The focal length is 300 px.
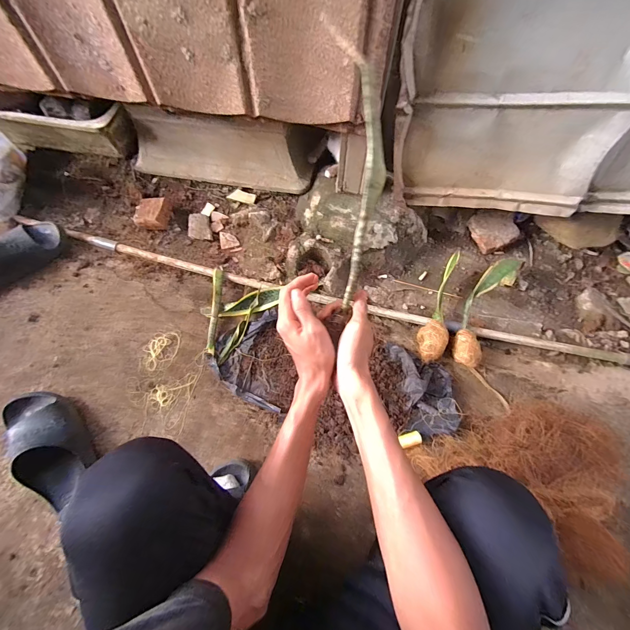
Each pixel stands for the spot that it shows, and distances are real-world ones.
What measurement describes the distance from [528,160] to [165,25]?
2.412 ft

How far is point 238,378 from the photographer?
73.8cm

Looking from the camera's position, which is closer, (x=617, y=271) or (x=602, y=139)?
(x=602, y=139)

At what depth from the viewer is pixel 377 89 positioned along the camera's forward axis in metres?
0.537

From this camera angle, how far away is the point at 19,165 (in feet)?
3.021

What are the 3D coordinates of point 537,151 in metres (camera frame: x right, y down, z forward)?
(0.468, -0.344, 0.642)

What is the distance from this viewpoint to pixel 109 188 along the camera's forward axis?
946 millimetres

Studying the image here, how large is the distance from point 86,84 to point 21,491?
2.877ft

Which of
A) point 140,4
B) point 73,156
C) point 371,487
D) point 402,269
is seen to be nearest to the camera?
point 371,487

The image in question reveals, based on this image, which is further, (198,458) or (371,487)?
(198,458)

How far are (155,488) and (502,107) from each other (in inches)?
32.38

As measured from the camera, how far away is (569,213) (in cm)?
72.5

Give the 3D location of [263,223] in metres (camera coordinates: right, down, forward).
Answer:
(-0.144, -0.253, 0.847)

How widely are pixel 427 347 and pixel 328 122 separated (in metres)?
0.535

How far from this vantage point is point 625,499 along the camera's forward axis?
646mm

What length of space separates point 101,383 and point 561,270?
1289 millimetres

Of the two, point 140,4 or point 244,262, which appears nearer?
point 140,4

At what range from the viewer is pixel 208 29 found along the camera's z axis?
485 millimetres

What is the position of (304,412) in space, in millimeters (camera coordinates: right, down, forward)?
(-13, 116, 362)

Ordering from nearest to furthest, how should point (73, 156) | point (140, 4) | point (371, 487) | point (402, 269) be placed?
point (371, 487), point (140, 4), point (402, 269), point (73, 156)

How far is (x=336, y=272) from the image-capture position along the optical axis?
0.789 metres

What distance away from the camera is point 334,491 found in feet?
2.127

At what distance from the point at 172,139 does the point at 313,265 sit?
22.78 inches
